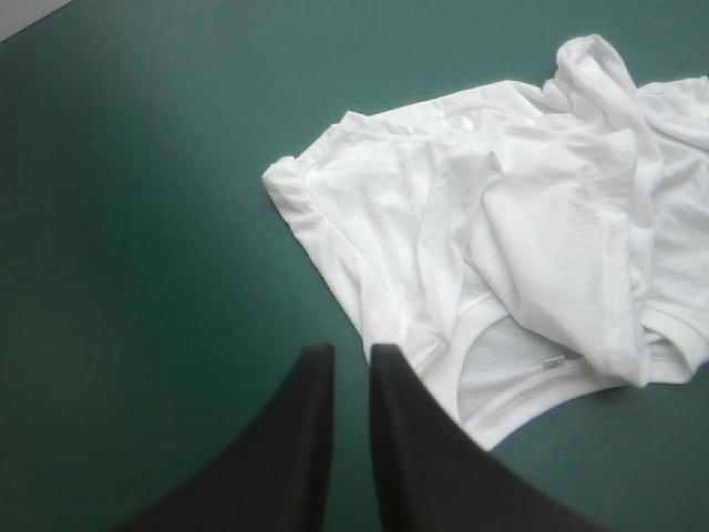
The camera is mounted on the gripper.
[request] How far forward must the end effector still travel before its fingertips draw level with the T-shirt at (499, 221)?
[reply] 31.3 centimeters
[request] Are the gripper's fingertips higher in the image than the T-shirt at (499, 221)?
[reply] no
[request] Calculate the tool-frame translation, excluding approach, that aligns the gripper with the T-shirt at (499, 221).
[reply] right: 12.0 centimeters / down: 7.0 centimeters
